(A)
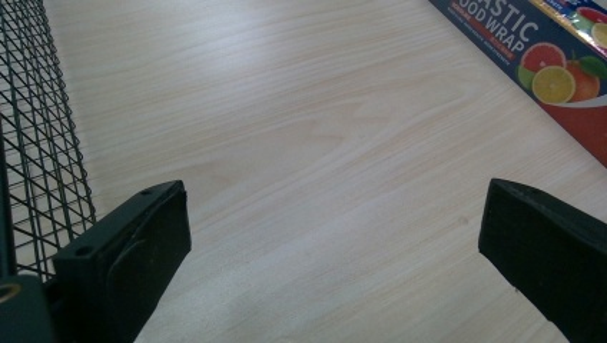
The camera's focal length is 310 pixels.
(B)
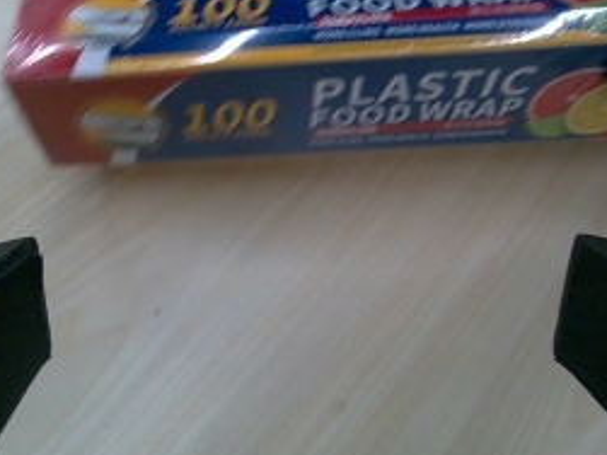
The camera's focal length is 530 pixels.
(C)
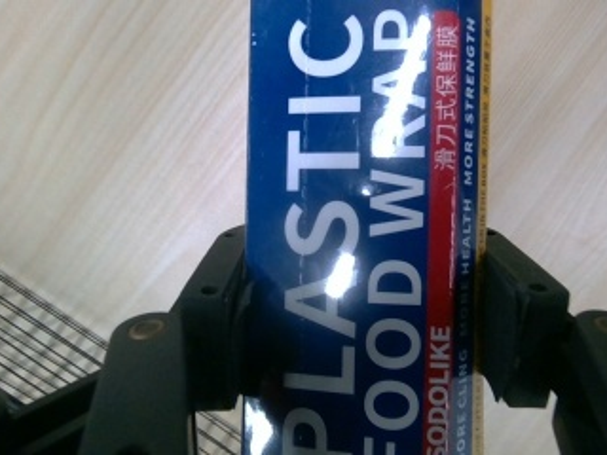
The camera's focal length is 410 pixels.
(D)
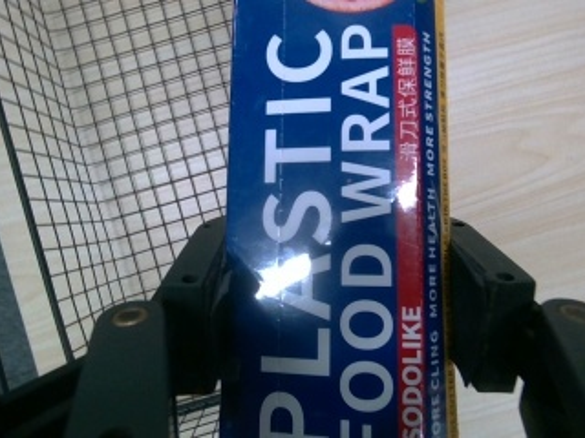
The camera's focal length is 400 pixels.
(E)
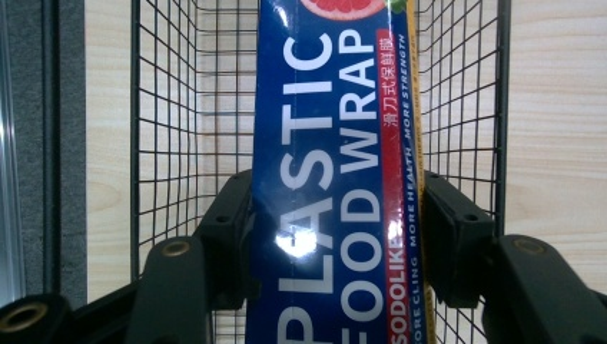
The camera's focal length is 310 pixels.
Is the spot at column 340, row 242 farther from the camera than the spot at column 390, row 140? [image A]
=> No
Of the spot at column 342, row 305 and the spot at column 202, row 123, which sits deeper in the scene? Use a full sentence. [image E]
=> Comparing the spot at column 342, row 305 with the spot at column 202, row 123, the object at greater depth is the spot at column 202, row 123.
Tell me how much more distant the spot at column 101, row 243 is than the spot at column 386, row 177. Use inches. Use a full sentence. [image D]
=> The camera's distance to the spot at column 101, row 243 is greater than its distance to the spot at column 386, row 177 by 7.3 inches.
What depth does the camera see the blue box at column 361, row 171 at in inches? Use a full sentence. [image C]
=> The camera is separated from the blue box at column 361, row 171 by 3.1 inches.
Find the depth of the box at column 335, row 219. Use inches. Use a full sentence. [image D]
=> The box at column 335, row 219 sits 3.1 inches from the camera.
